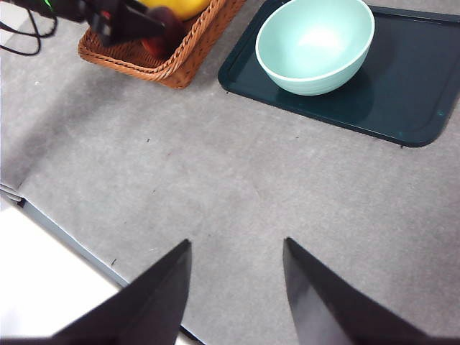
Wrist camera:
**The white ledge seen at (43, 281) is not as close as the plum seen at (162, 43) to which side edge of the photo, left or right?**
right

**Would a right-to-left scan of this photo reach the plum seen at (162, 43) before the white ledge seen at (43, 281)?**
yes

